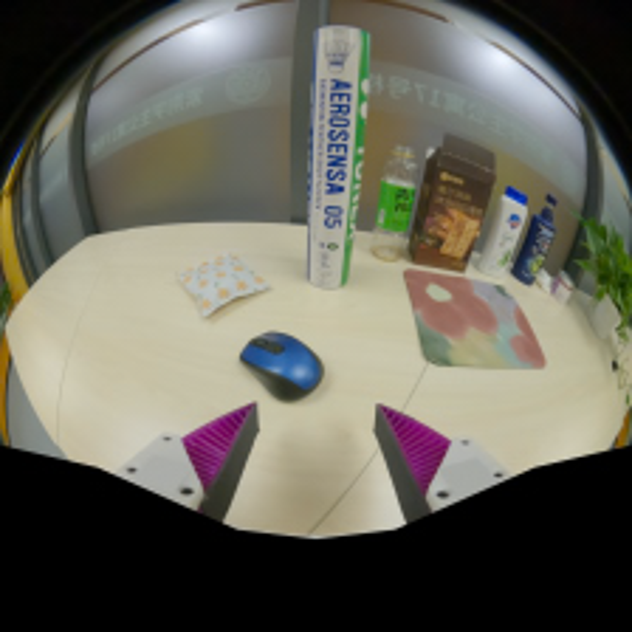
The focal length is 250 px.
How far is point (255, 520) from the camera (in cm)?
14.9
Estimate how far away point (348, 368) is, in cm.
27.2
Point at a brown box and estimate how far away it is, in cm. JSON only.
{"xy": [458, 179], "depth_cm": 30.3}
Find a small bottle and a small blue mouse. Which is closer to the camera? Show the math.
Small bottle: at (399, 187), depth ≈ 33.6 cm
Small blue mouse: at (280, 362), depth ≈ 23.5 cm
Depths: 23.5 < 33.6
Closer to the camera: small blue mouse
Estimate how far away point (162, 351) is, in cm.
27.2
